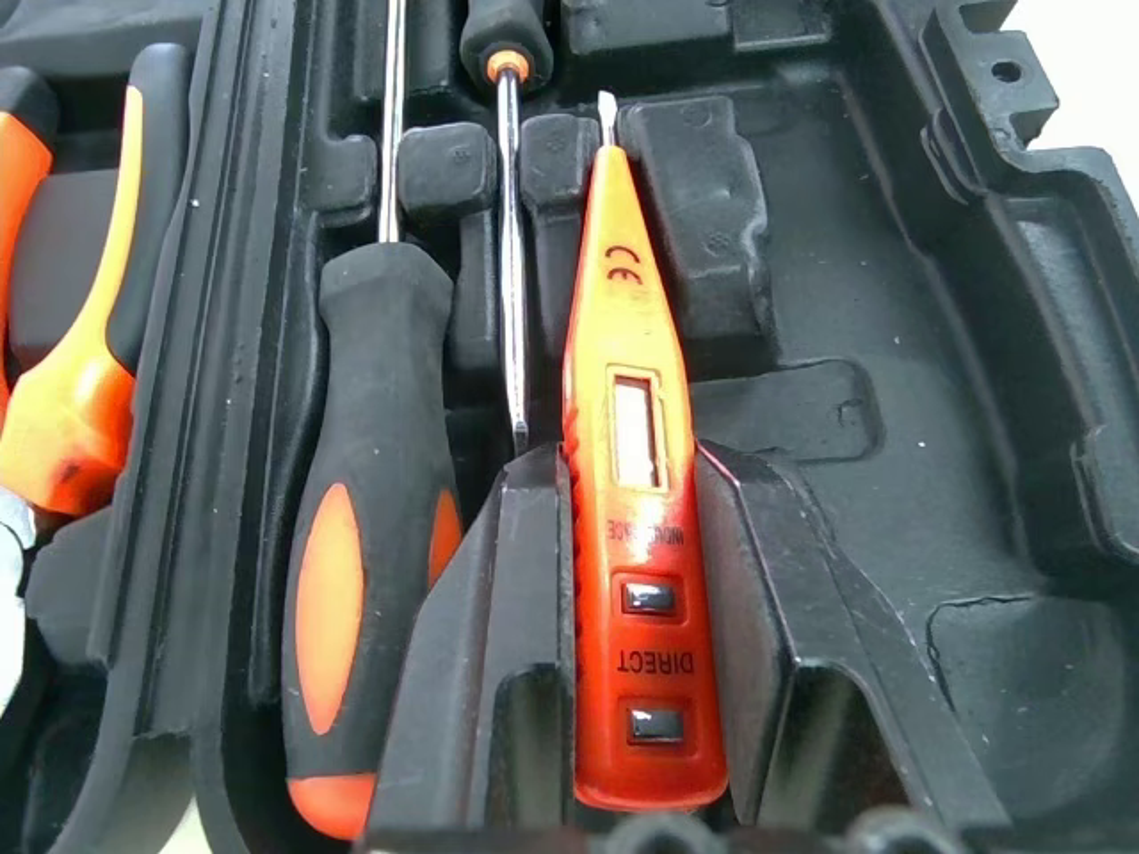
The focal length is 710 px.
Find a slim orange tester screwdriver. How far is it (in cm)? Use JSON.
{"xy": [650, 742], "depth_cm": 7.6}
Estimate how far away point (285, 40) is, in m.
0.137
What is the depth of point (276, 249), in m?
0.118
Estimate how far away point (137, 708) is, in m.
0.090
